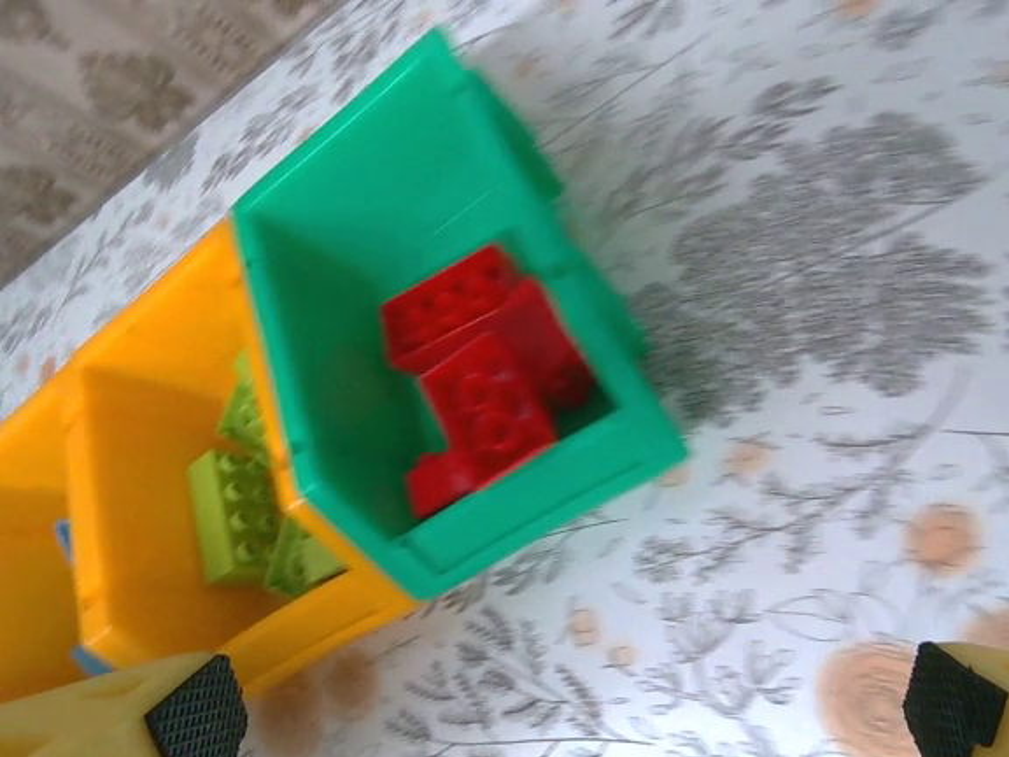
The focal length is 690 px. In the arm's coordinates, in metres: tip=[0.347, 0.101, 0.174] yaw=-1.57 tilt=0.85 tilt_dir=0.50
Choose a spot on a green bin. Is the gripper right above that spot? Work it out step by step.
Green bin: at (333, 191)
Going straight down, the gripper lands at: (796, 637)
Gap right in the picture ≈ -0.157 m
Gap up in the picture ≈ 0.183 m
Picture right, in the arm's axes = (cos(yaw), sin(yaw)) = (cos(-1.57), sin(-1.57)) = (0.001, -1.000)
Picture up, in the arm's axes = (-sin(yaw), cos(yaw)) = (1.000, 0.001)
Move = gap right × picture right + gap up × picture up = -0.157 × (0.001, -1.000) + 0.183 × (1.000, 0.001) = (0.183, 0.157) m
Target = tip + move = (0.347, 0.101) + (0.183, 0.157) = (0.530, 0.258) m
Length of the move = √(0.183² + 0.157²) = 0.241 m
Lined up (within 0.02 m)? 0.241 ≥ 0.02, so no
